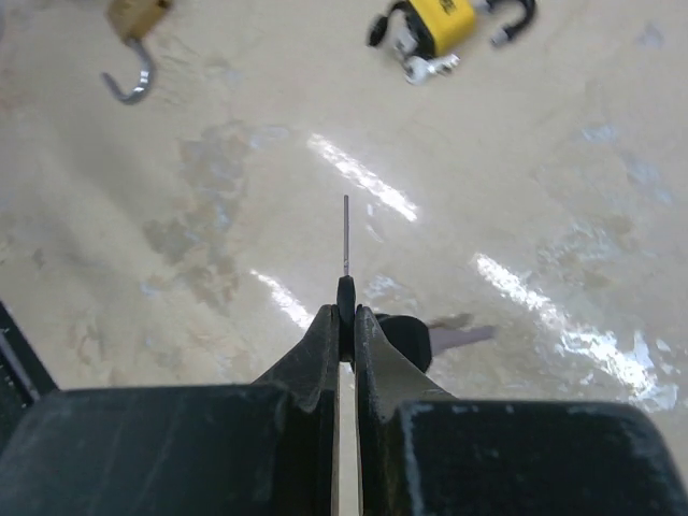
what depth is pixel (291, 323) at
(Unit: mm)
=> 333 mm
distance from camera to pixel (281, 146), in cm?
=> 35.8 cm
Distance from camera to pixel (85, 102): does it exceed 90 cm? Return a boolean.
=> False
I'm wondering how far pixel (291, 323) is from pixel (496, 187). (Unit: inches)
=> 7.1 in
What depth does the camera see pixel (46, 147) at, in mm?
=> 470 mm
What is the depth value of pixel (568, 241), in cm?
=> 27.0 cm
